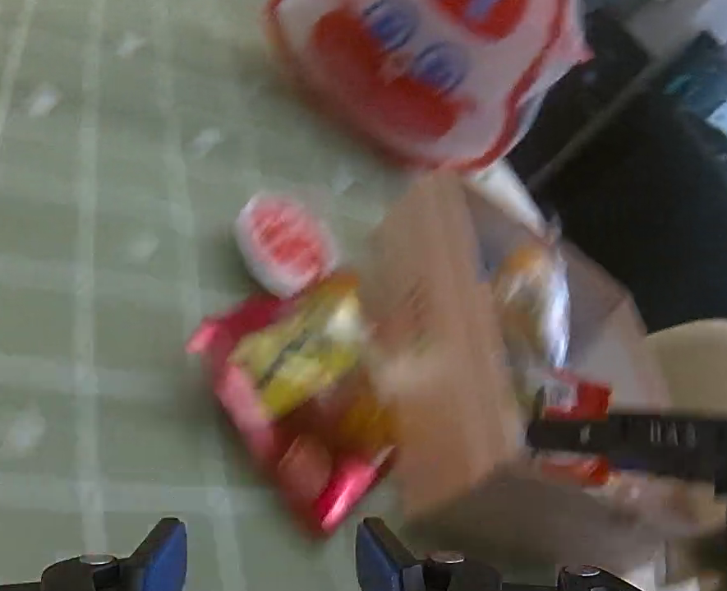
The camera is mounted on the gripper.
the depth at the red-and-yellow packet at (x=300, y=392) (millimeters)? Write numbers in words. two hundred forty-seven millimetres
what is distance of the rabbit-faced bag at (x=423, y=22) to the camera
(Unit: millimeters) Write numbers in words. three hundred ninety-eight millimetres
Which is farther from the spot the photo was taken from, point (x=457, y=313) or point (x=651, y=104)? point (x=651, y=104)
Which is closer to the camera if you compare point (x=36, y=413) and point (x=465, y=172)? point (x=36, y=413)
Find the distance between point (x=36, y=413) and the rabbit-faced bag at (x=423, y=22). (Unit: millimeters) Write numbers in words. three hundred forty-seven millimetres
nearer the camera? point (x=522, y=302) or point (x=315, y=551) point (x=315, y=551)
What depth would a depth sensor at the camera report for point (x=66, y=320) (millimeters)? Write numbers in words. two hundred twenty-two millimetres
